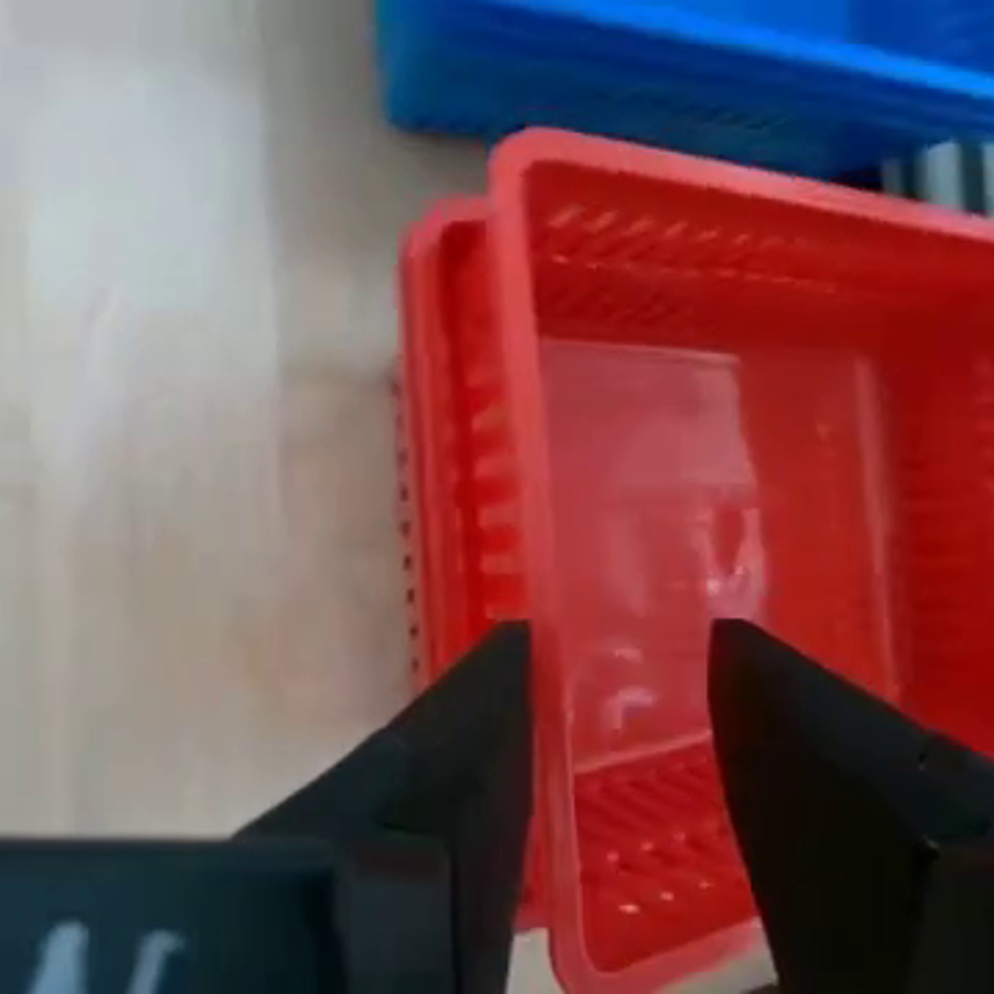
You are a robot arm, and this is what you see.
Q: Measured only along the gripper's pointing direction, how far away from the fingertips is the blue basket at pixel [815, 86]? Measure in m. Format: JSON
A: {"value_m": 0.094}
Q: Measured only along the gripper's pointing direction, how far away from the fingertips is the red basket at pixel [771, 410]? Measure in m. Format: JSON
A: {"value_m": 0.117}
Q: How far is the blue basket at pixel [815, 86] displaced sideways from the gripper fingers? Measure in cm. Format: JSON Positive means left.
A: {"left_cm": -4.4}
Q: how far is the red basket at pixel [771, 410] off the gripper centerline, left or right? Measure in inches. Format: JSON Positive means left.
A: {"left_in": -1.9}
